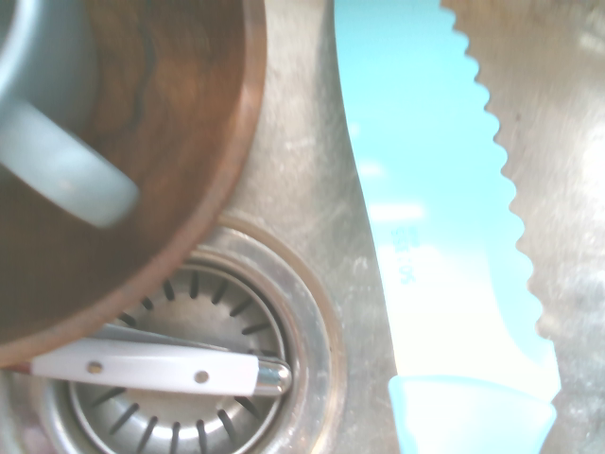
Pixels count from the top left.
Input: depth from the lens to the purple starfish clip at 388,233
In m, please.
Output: Can't see any purple starfish clip
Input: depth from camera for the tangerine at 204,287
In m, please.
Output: No tangerine visible
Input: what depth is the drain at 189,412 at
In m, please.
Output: 0.213
